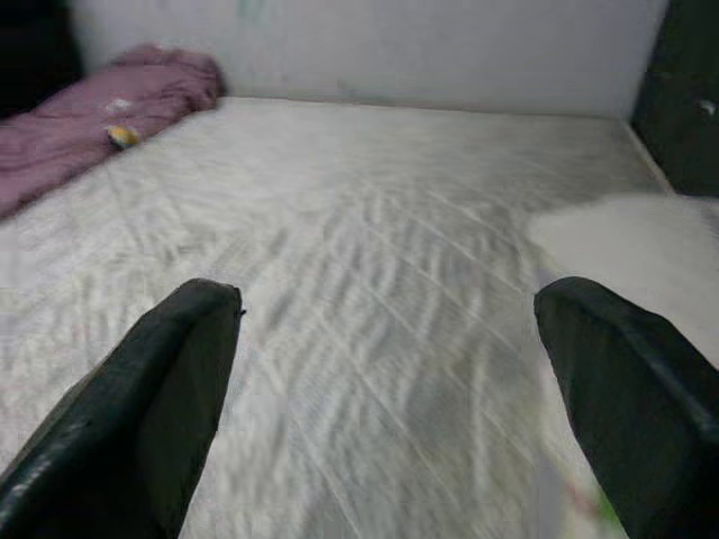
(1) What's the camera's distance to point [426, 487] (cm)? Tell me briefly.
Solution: Close to 43.9 cm.
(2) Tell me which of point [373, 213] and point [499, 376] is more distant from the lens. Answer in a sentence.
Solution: The farther one is point [373, 213].
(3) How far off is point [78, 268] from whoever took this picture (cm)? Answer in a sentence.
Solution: I'd estimate 74.9 cm.
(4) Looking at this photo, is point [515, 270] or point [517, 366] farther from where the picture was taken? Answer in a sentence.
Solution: The farther one is point [515, 270].
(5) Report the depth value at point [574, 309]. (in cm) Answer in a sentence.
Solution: It's roughly 8.9 cm from the lens.
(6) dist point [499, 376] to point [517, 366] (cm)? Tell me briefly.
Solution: Just about 3.1 cm.
